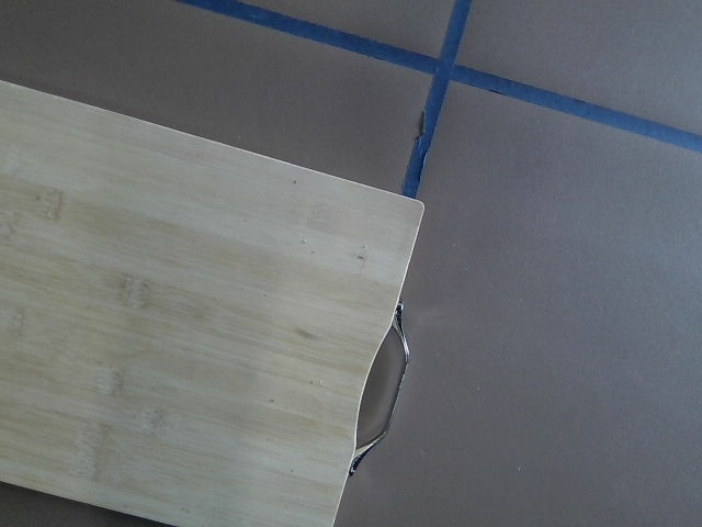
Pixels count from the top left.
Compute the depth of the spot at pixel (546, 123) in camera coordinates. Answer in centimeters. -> 32.9 cm
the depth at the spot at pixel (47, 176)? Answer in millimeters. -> 311 mm
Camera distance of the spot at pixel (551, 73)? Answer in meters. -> 0.328 m
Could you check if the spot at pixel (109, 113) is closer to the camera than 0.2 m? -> no
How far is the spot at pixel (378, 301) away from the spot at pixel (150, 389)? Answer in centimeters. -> 15.4 cm
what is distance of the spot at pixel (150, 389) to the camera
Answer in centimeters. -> 32.0 cm
